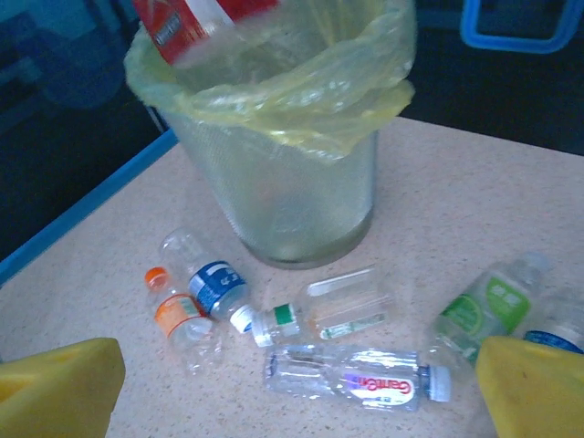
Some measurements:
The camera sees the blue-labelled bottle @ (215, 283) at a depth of 43.4cm.
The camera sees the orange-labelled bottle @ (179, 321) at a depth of 41.3cm.
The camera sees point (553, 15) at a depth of 43.6cm.
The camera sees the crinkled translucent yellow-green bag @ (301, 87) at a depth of 26.5cm.
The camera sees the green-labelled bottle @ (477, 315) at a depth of 35.0cm.
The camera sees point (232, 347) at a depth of 43.7cm.
